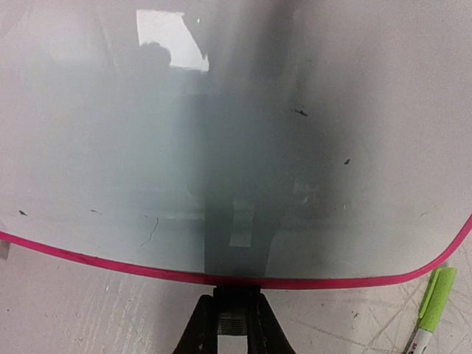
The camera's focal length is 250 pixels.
In gripper coordinates, how is the marker offset from the fingertips in millimeters? Tell me briefly. -> 127 millimetres to the right, 18 millimetres down and 11 millimetres forward, relative to the hand.
